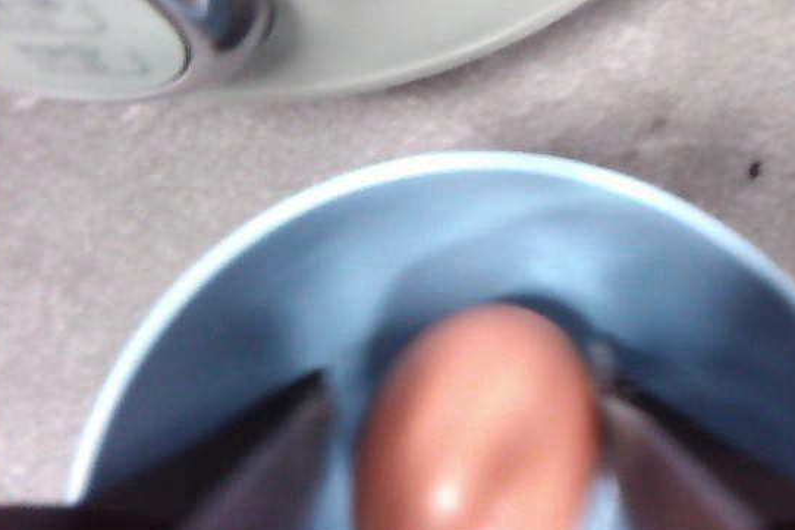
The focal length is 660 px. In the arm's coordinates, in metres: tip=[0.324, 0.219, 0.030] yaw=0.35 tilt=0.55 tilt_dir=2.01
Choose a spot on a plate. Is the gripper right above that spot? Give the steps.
Plate: pixel (470, 219)
Going straight down, the gripper lands at: (465, 382)
Error right in the image: about 0.001 m
Error up in the image: about 0.028 m
Image right, in the arm's axes = (cos(yaw), sin(yaw)) = (cos(0.35), sin(0.35)) = (0.939, 0.343)
Image up, in the arm's axes = (-sin(yaw), cos(yaw)) = (-0.343, 0.939)
Move = error right * image right + error up * image up = 0.001 * (0.939, 0.343) + 0.028 * (-0.343, 0.939) = (-0.009, 0.027) m
Target = tip + move = (0.324, 0.219) + (-0.009, 0.027) = (0.315, 0.246) m
Length of the move = sqrt((-0.009)^2 + 0.027^2) = 0.028 m
Lined up (within 0.02 m)? 0.028 >= 0.02, so no
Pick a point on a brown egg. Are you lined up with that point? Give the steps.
Brown egg: pixel (478, 449)
Going straight down, the gripper lands at: (465, 382)
Error right in the image: about 0.002 m
Error up in the image: about -0.011 m
Image right, in the arm's axes = (cos(yaw), sin(yaw)) = (cos(0.35), sin(0.35)) = (0.939, 0.343)
Image up, in the arm's axes = (-sin(yaw), cos(yaw)) = (-0.343, 0.939)
Move = error right * image right + error up * image up = 0.002 * (0.939, 0.343) + (-0.011) * (-0.343, 0.939) = (0.006, -0.010) m
Target = tip + move = (0.324, 0.219) + (0.006, -0.010) = (0.330, 0.209) m
Length of the move = sqrt(0.006^2 + (-0.010)^2) = 0.012 m
Lined up (within 0.02 m)? 0.012 < 0.02, so yes
